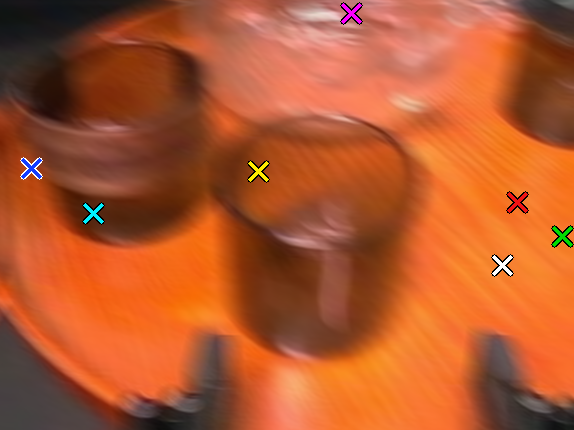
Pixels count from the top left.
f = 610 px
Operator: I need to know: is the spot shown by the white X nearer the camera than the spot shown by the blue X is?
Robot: yes
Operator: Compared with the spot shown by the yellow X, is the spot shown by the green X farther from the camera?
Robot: yes
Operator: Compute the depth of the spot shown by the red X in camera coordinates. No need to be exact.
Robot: about 27cm
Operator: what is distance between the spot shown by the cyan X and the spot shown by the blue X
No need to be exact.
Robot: about 7cm
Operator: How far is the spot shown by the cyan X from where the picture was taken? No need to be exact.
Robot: about 24cm
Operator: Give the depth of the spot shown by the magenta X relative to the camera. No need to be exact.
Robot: about 26cm
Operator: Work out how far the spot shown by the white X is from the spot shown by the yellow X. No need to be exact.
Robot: about 11cm
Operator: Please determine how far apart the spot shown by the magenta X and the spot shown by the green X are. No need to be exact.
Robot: about 13cm
